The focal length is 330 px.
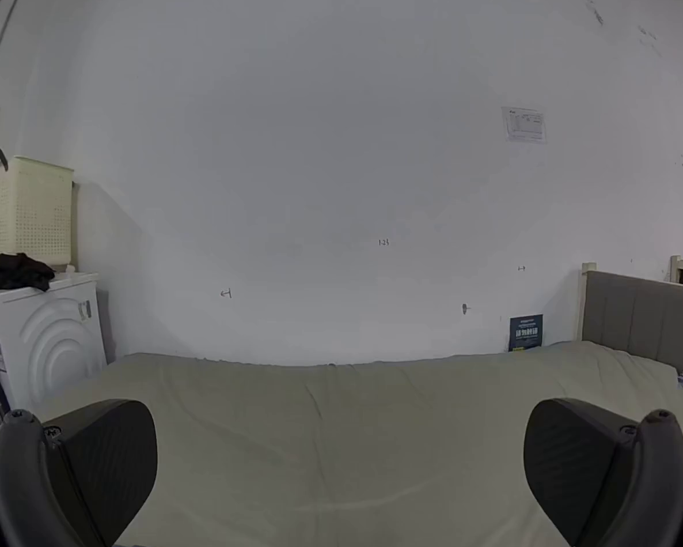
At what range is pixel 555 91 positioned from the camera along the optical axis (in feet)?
3.878

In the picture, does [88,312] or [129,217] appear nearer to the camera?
[88,312]

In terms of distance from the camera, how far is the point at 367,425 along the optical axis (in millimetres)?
796

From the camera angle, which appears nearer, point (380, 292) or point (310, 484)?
point (310, 484)

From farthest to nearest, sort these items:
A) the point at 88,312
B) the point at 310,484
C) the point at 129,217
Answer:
the point at 129,217, the point at 88,312, the point at 310,484

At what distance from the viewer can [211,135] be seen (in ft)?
4.030

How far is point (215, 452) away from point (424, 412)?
54.6cm

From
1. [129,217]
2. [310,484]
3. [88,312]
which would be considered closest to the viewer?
[310,484]

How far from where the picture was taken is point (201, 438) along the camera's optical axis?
697 millimetres

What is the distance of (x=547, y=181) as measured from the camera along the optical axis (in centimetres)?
123.9

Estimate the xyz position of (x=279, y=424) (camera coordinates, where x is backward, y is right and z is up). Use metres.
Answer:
(-0.800, -0.161, -0.400)

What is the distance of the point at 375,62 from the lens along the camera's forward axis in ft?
3.889

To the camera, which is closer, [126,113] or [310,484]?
[310,484]

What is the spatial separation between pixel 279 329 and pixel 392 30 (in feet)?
4.560

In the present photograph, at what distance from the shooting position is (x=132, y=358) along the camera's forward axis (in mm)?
1150

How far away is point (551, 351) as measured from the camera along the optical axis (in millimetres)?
1152

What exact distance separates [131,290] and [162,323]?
216 millimetres

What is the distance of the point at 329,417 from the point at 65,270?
133.6 centimetres

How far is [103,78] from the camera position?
1.186 meters

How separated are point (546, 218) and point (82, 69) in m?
2.502

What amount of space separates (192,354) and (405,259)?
1002 millimetres

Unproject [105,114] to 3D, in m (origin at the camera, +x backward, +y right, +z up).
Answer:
(-1.210, -1.174, 0.756)

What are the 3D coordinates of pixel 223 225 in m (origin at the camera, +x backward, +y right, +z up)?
(-1.271, -0.484, 0.190)
